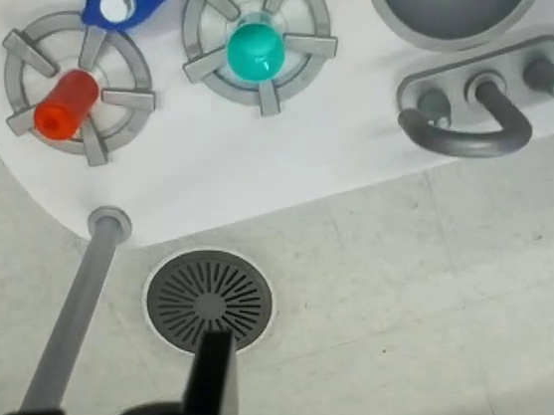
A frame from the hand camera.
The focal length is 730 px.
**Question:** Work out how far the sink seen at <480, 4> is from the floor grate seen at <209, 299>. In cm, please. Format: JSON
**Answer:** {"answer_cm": 76.3}

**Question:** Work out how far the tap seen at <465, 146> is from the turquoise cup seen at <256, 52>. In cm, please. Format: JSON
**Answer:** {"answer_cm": 17.9}

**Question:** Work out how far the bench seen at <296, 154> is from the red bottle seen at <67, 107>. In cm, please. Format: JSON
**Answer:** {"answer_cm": 22.2}

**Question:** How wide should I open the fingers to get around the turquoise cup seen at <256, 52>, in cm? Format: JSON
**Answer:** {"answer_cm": 4.7}

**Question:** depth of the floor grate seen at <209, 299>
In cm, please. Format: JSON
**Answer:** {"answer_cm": 129.1}

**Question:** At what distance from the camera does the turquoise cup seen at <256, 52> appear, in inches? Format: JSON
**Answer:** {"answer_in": 22.5}

